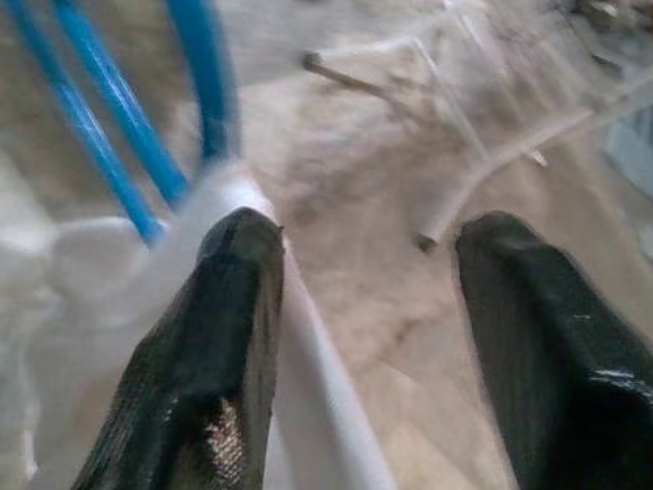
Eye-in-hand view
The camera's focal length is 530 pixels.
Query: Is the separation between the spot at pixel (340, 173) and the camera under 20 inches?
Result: no
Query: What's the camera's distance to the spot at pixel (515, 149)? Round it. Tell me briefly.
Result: The spot at pixel (515, 149) sits about 44 inches away.
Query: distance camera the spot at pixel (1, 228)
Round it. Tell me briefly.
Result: Roughly 31 inches.
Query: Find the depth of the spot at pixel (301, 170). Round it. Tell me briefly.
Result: Close to 41 inches.
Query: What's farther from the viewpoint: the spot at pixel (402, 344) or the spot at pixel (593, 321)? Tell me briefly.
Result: It would be the spot at pixel (402, 344).
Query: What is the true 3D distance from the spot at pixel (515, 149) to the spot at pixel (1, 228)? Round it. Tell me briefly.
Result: That's roughly 37 inches.
